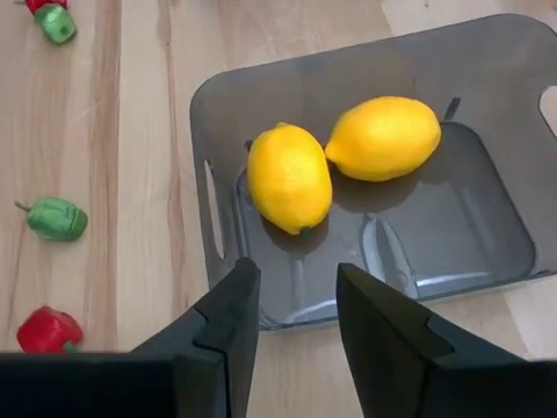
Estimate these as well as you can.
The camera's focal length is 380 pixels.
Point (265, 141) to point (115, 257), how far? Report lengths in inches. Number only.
5.2
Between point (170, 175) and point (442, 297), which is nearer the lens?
point (442, 297)
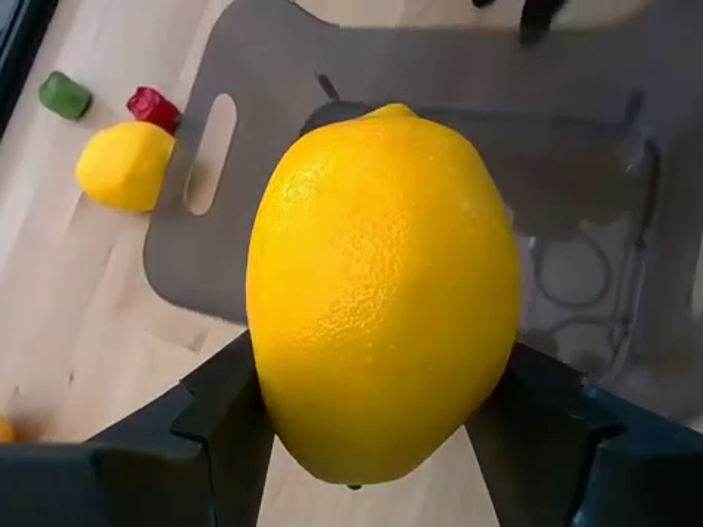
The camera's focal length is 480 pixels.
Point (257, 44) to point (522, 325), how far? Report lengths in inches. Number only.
9.2
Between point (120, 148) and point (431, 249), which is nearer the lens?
point (431, 249)
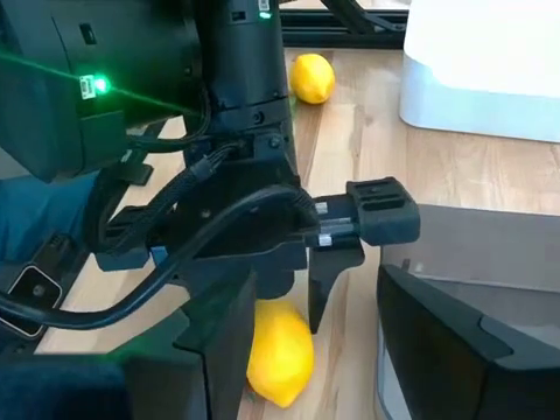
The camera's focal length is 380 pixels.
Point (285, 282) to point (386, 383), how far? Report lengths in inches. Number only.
5.5
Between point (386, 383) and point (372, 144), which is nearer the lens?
point (386, 383)
